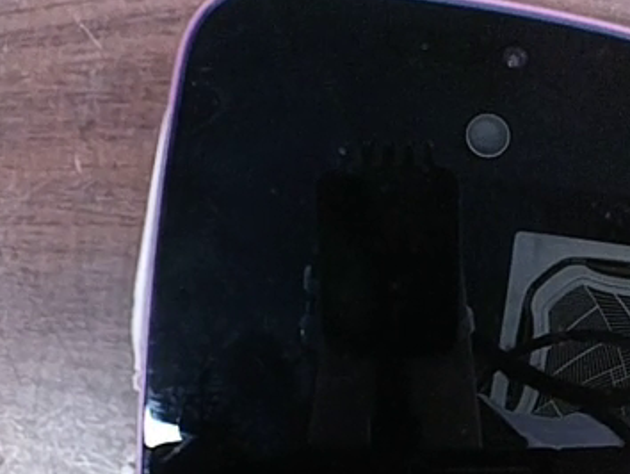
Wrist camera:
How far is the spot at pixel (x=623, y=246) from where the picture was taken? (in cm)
~7.7 centimeters.
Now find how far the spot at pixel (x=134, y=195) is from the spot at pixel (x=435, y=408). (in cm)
~5.6 centimeters.
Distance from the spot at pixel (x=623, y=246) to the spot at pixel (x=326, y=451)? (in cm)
~5.0 centimeters.
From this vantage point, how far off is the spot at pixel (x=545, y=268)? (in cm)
~7.7 centimeters.
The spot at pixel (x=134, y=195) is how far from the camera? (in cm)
~9.4 centimeters.
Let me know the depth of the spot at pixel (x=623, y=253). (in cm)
~7.7 centimeters.
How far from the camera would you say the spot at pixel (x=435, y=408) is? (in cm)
~7.6 centimeters.
